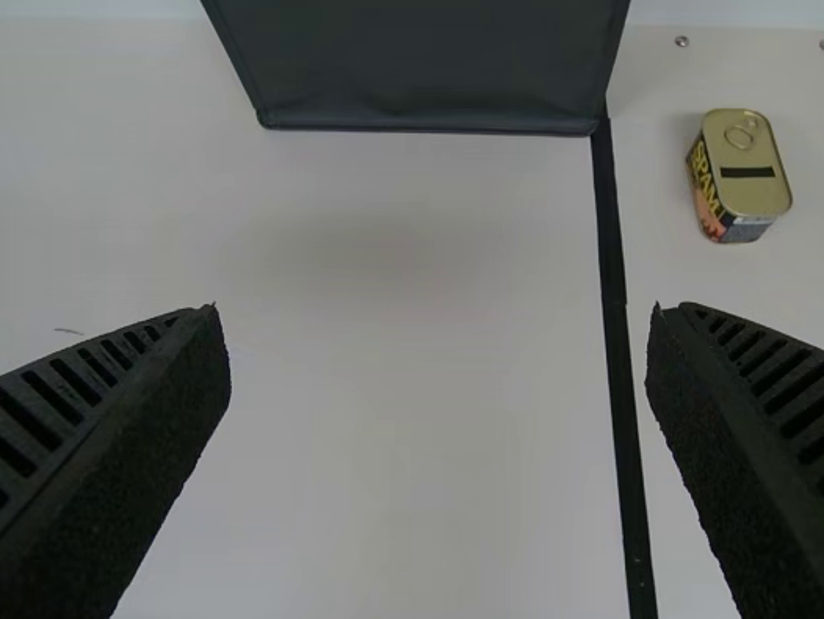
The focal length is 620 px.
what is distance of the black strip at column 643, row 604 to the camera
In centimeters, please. 38.2 centimeters
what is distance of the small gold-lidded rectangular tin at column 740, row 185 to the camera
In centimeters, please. 45.9 centimeters
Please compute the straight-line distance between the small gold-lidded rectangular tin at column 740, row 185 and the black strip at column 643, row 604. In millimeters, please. 299 millimeters
